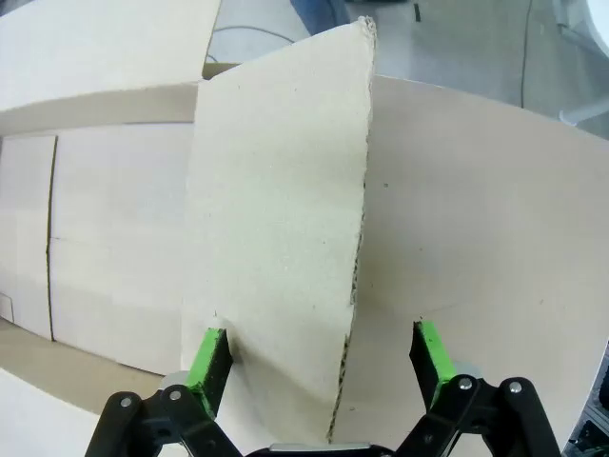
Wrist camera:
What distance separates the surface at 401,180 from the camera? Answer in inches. 11.0 in
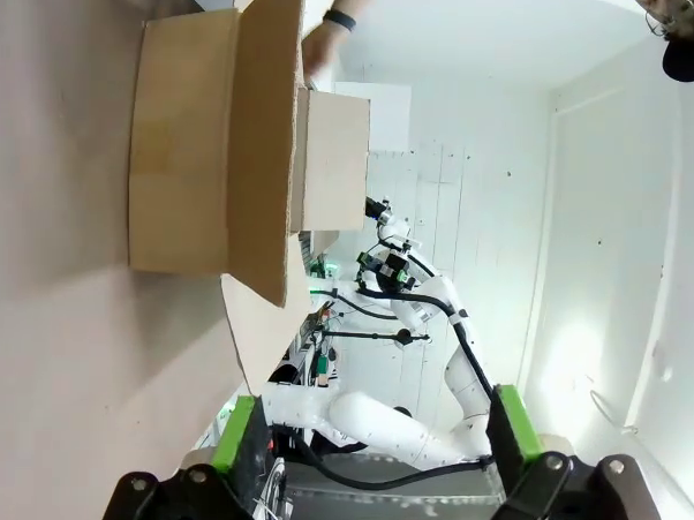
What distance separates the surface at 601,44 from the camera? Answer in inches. 73.4 in
